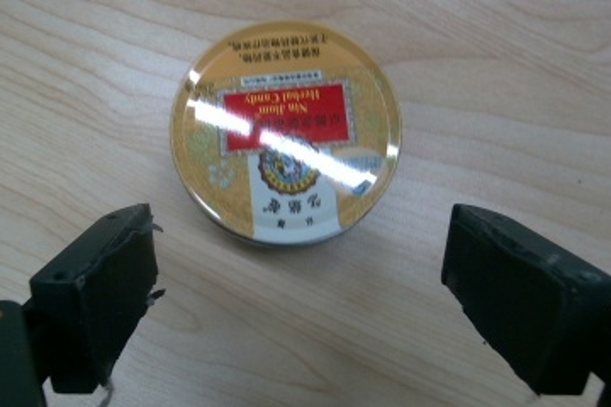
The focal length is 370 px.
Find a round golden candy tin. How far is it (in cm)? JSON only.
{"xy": [285, 112], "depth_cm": 11.1}
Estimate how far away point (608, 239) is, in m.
0.126
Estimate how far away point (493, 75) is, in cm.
13.5
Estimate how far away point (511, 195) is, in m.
0.129
